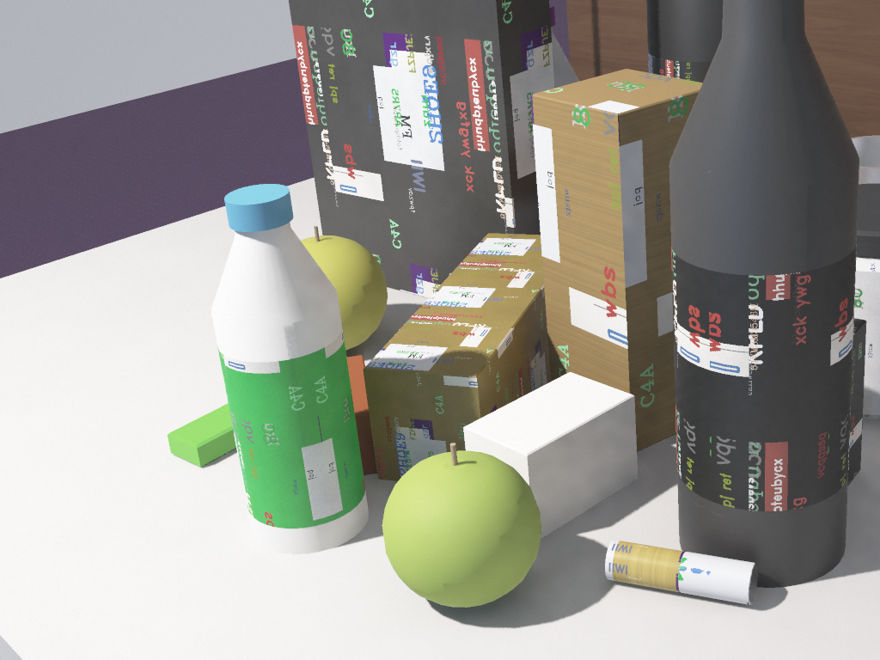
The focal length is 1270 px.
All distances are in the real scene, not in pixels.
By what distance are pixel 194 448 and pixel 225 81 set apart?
16.500 ft

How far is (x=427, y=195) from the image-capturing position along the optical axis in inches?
34.36

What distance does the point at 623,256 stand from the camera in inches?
25.06

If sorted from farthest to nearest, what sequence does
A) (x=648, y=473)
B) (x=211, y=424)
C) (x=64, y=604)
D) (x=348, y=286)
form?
(x=348, y=286) > (x=211, y=424) > (x=648, y=473) > (x=64, y=604)

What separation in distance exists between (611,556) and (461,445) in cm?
11.5

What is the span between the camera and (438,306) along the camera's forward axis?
72.3 centimetres

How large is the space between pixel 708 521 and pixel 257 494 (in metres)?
0.216

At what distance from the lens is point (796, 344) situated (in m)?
0.517

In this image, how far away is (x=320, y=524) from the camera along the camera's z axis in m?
0.622

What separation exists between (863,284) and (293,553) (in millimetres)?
322

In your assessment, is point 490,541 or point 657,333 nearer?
point 490,541

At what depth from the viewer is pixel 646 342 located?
2.177ft

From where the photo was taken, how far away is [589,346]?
68.5cm

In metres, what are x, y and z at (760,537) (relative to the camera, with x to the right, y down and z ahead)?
(0.140, 0.091, 0.556)

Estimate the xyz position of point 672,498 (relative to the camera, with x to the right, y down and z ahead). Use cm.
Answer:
(11.7, 8.5, 64.0)

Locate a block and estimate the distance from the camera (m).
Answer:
[564, 444], 0.611 m

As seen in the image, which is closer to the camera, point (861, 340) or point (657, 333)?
point (861, 340)

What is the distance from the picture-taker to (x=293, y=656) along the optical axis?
0.555 m

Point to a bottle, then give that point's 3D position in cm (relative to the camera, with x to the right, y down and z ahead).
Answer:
(287, 381), at (-7.1, 2.4, 58.9)
